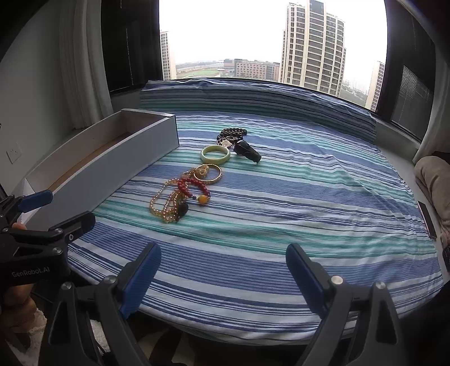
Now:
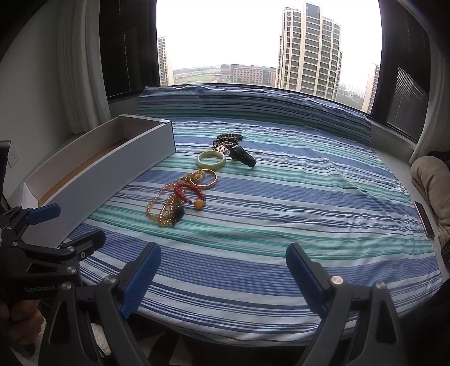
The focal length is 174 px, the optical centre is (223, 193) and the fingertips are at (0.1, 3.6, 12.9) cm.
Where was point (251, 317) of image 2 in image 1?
[255, 316]
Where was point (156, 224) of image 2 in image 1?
[160, 220]
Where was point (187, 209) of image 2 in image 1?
[191, 204]
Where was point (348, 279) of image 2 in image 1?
[353, 278]
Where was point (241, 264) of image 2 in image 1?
[246, 262]
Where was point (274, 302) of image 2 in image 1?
[279, 301]
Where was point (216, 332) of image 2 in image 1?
[220, 331]
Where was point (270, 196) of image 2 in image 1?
[275, 192]
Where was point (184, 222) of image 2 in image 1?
[188, 218]
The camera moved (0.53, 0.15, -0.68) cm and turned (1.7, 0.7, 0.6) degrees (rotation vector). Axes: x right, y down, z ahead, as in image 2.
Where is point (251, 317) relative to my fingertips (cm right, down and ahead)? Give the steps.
Match in image 1: (255, 316)
Lens distortion: too large to triangulate
Depth by eye: about 19.6 cm
Right of the camera: about 3.9 cm
Down from the camera: about 17.4 cm
Offset = (right, down, depth) - fingertips = (3.9, 17.4, 19.6) - (0.1, 3.6, 12.9) = (3.8, 13.8, 6.7) cm
Between the fingers? no
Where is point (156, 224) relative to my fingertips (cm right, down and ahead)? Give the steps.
Match in image 1: (160, 220)
Lens distortion: small
Corrected for the turn = (160, 220) rotated by (-1.7, -0.7, -0.6) degrees = (158, 226)
Shift in x = 158 - 156 = 2 px, too small to triangulate
Depth by eye: about 30.3 cm
Right of the camera: about -12.4 cm
Down from the camera: about 5.8 cm
Offset = (right, down, depth) - fingertips = (-12.4, 5.8, 30.3) - (0.1, 3.6, 12.9) = (-12.5, 2.2, 17.4) cm
Between the fingers? no
